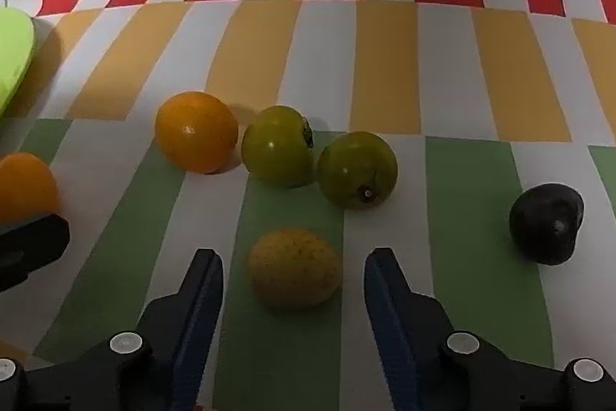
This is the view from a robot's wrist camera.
Suppose the dark plum gets bumped leftward in the photo. Does that move it toward the centre? Return JSON.
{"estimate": "yes"}
Suppose the dark plum is moved to where the yellow fruit @ (294,269) now sits. Which way does it go in the image, left or right? Return JSON.
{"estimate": "left"}
Does the striped cloth @ (499,80) come after or before the image centre in a left-to-right scan? Return JSON.
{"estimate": "after"}
